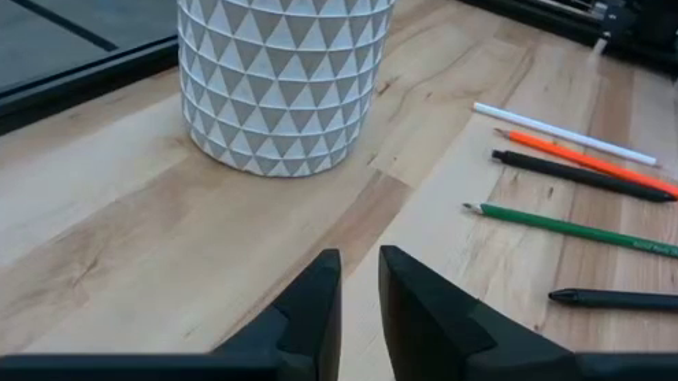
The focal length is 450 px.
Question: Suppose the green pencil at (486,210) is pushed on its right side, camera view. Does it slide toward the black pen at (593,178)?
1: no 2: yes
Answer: 1: no

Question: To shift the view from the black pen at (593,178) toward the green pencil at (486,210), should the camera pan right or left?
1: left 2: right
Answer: 1: left

